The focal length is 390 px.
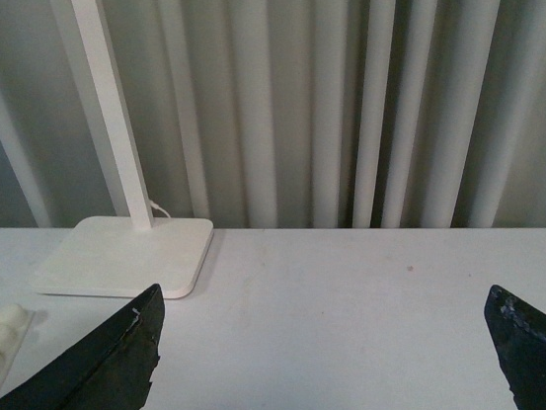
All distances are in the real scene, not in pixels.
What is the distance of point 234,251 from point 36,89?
36.8cm

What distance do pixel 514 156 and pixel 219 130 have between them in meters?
0.422

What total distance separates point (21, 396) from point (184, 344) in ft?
1.204

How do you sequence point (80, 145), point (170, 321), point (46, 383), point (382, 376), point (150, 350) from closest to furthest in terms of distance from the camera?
point (46, 383), point (150, 350), point (382, 376), point (170, 321), point (80, 145)

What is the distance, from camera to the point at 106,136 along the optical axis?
57.3 cm

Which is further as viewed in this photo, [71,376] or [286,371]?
[286,371]

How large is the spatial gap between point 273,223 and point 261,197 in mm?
55

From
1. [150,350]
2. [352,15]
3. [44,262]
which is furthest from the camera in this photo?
[44,262]

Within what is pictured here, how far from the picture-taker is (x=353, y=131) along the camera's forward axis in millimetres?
555

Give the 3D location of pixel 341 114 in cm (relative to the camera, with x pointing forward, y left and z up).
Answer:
(52.7, -9.2, 12.2)

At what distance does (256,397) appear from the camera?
0.355 meters

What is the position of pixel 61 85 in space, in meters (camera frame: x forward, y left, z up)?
(0.565, 0.301, 0.170)

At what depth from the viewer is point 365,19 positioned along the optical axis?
48.4 centimetres

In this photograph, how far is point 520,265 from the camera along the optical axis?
19.80 inches

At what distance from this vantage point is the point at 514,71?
481 millimetres

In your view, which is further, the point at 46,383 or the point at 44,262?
the point at 44,262

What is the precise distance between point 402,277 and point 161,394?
0.308m

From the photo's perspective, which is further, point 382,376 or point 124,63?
point 124,63

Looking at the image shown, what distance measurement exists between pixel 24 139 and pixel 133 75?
0.209 metres

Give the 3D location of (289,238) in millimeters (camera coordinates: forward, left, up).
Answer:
(576, -25, -49)

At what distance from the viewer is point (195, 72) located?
0.535m

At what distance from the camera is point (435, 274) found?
49.6 cm

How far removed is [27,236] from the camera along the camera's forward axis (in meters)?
0.597
